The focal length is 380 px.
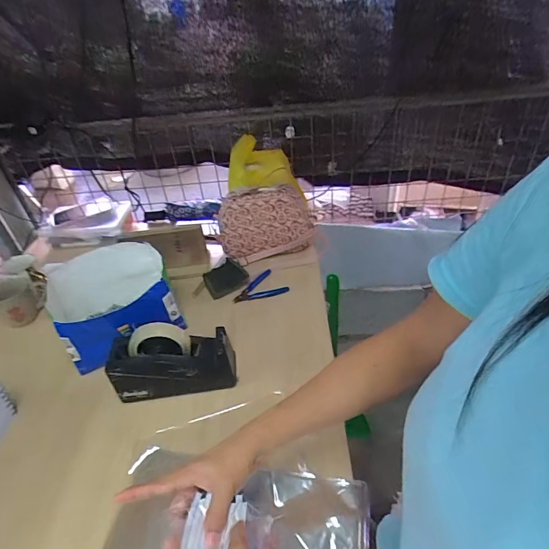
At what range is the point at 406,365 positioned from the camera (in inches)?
16.47

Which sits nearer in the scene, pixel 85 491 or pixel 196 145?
pixel 85 491

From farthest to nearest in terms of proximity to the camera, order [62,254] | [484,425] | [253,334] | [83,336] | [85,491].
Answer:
[62,254]
[253,334]
[83,336]
[85,491]
[484,425]

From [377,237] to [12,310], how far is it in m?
1.082

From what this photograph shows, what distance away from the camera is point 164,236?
918mm

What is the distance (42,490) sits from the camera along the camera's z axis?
604 mm

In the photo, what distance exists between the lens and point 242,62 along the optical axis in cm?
99.0

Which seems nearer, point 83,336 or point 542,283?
point 542,283

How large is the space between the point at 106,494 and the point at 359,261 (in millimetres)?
1045

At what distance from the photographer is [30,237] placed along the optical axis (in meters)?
1.259

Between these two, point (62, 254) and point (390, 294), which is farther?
point (390, 294)

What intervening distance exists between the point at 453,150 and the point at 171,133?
84.3 centimetres

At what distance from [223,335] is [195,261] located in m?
0.373

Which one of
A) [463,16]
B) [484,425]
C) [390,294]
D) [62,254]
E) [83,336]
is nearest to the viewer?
[484,425]

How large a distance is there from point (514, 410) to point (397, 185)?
1.130 metres

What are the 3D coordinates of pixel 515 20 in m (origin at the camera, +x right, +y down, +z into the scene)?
(0.629, -0.665, 1.007)

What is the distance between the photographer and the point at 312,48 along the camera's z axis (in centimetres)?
100.7

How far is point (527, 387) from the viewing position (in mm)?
192

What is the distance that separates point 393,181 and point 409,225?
153mm

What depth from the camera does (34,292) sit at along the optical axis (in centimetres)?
88.6

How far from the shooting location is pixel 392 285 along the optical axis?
144.5 centimetres

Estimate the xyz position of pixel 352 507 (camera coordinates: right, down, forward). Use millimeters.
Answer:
(103, 309, 509)

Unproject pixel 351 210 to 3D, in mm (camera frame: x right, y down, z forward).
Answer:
(252, -212, 1256)
